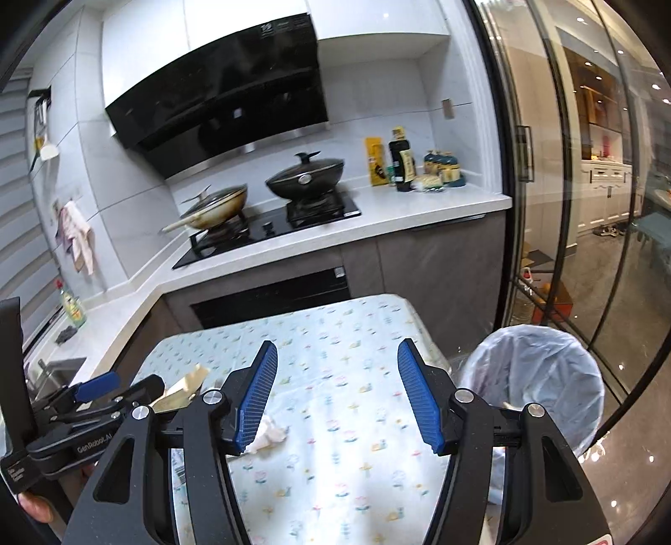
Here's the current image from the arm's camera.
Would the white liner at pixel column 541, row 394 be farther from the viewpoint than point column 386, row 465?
Yes

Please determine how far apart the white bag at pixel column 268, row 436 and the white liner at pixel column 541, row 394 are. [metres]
0.505 m

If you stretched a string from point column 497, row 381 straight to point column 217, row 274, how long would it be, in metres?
0.834 m

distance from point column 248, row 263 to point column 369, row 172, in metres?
0.790 m

